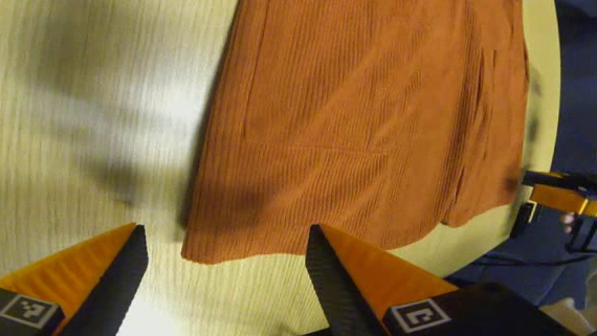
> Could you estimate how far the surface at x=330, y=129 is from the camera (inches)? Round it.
Somewhere near 8 in.
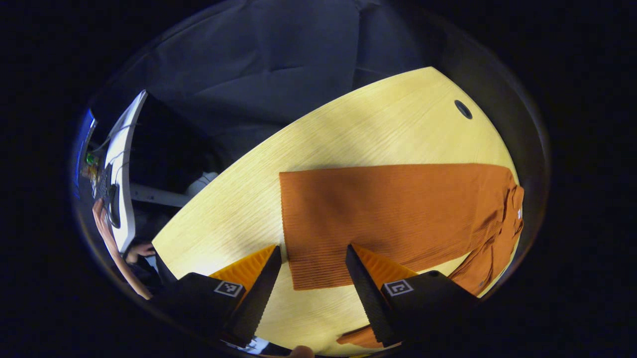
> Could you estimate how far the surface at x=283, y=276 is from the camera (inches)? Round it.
Somewhere near 5 in.
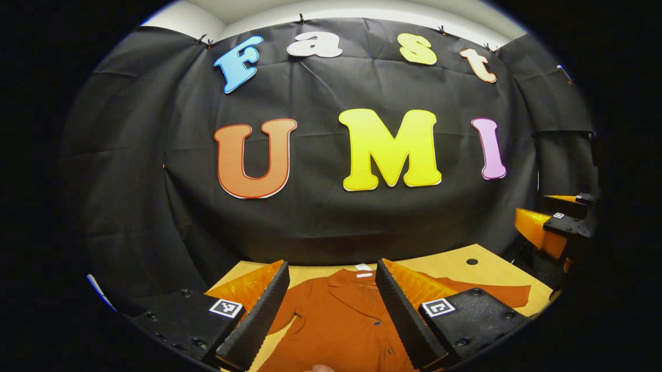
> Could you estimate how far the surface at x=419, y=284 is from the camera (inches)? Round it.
Somewhere near 4 in.
